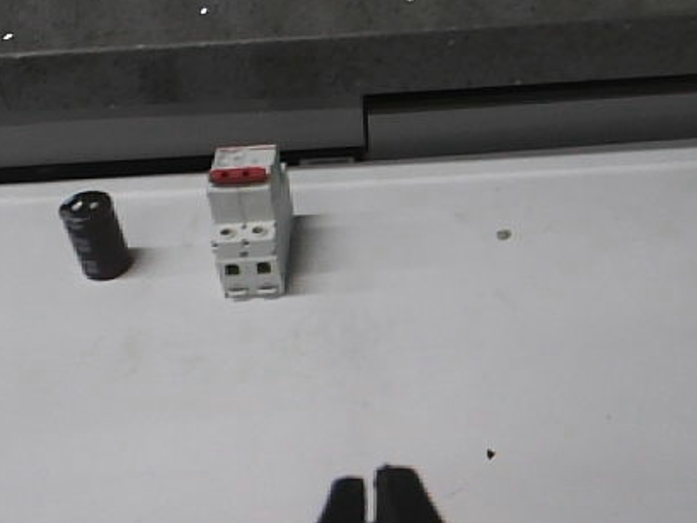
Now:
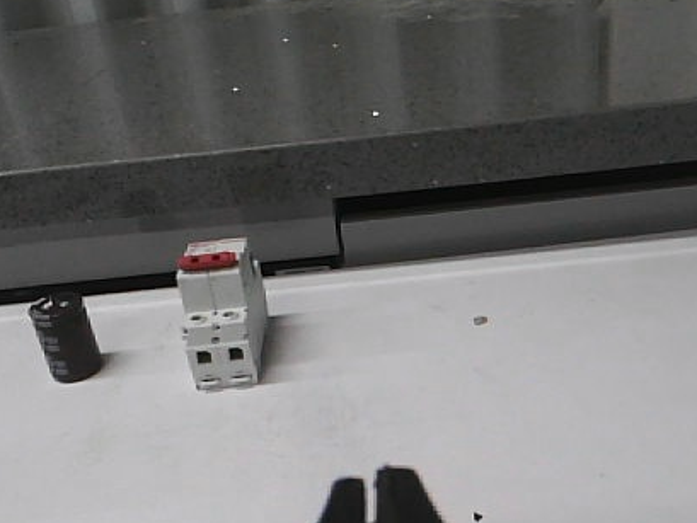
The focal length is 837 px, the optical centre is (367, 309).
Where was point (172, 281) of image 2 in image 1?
[197, 169]
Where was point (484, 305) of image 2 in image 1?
[509, 217]
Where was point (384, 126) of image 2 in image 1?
[420, 18]
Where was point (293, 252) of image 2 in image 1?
[319, 143]
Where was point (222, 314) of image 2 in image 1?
[251, 229]
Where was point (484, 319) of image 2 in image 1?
[508, 233]
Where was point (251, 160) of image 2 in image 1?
[279, 53]
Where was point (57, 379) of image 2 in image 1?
[88, 276]
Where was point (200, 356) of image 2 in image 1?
[229, 269]
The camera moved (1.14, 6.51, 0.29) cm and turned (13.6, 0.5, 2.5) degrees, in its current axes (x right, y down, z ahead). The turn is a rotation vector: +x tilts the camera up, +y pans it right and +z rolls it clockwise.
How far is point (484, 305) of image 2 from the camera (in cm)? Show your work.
In image 1: (509, 217)
Lens distortion: small
With the camera's turn undone = (509, 217) rotated by (-13.6, -0.5, -2.5) degrees = (502, 411)
Shift in y = 411 - 305 = 106 px
Pixels from centre = 411 - 309 = 102 px
Depth = (focal length * move down - pixels from centre * move ahead) / shift = (837 * 6.51 - 102 * 0.29) / 106 = (5448.87 - 29.58) / 106 = 5419.29 / 106 = 51.1 cm
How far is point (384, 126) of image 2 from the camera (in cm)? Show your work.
In image 1: (420, 18)
Lens distortion: small
With the camera's turn undone = (420, 18) rotated by (-13.6, -0.5, -2.5) degrees = (402, 226)
Shift in y = 226 - 126 = 100 px
Pixels from centre = 226 - 309 = -83 px
Depth = (focal length * move down - pixels from centre * move ahead) / shift = (837 * 6.51 - (-83) * 0.29) / 100 = (5448.87 - (-24.07)) / 100 = 5472.94 / 100 = 54.7 cm
